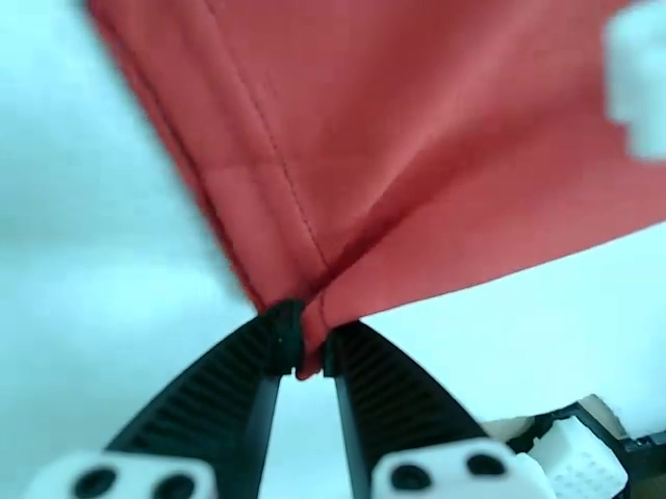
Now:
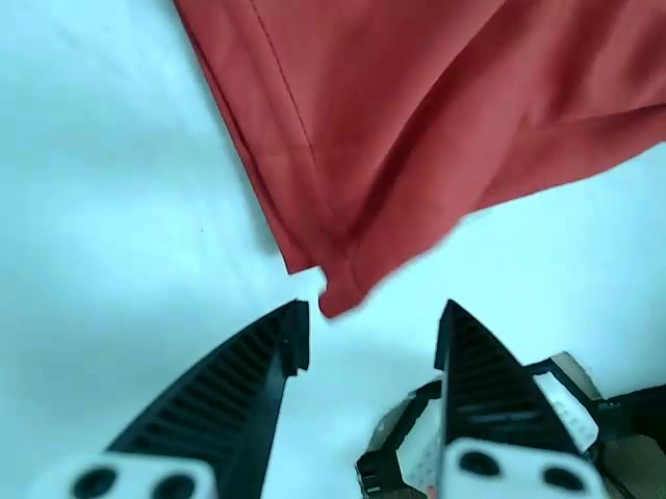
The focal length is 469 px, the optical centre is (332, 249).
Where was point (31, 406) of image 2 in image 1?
out of view
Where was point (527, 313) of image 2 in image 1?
[550, 352]
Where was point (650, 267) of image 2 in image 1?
out of view
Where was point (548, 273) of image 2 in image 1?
[579, 308]
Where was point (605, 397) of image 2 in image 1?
[633, 437]
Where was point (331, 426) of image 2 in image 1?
[319, 480]
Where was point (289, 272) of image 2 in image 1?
hidden
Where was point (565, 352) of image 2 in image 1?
[593, 395]
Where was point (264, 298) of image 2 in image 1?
hidden
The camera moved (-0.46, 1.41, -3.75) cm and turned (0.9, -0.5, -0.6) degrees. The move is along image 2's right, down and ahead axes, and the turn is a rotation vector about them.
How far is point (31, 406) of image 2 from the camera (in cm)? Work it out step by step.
Same point in image 1: out of view, so can't triangulate
Estimated depth ~ 21.6 cm
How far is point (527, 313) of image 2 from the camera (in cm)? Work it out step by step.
Same point in image 1: (550, 352)
Lens distortion: small
Corrected for the turn = (550, 352) rotated by (-0.9, 0.5, 0.6) degrees = (555, 363)
Disparity in y = 363 - 313 = 50 px
Pixels from centre = 363 - 249 = 114 px
Depth = (focal length * move down - pixels from centre * move ahead) / disparity = (469 * 1.41 - 114 * (-3.75)) / 50 = (661.29 - (-427.5)) / 50 = 1088.79 / 50 = 21.8 cm
